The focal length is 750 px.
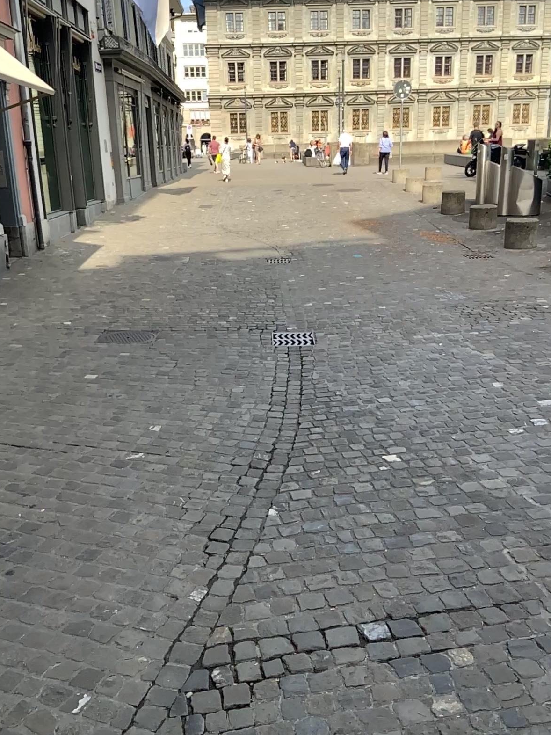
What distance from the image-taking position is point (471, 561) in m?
2.90

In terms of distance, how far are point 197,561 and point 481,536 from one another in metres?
1.17

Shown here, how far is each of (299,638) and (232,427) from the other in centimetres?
209

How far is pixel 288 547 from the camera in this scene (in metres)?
3.11

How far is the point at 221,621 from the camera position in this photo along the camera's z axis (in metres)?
2.61

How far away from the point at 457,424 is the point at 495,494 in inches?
36.5

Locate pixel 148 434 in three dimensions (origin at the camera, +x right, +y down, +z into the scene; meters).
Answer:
(-0.74, 0.40, 4.36)

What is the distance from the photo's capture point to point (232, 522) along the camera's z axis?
3.33m

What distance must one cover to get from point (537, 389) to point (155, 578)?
9.91ft

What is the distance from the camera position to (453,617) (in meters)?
2.56

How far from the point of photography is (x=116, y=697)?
223cm

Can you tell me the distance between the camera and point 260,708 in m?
2.16

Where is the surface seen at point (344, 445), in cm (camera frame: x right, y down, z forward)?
(38, 43, 415)

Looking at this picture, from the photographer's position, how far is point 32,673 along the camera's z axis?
7.67ft

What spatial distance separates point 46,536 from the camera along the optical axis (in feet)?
10.4

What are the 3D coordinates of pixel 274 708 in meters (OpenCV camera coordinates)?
(0.00, 1.00, 2.16)

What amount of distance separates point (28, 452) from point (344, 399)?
1985mm
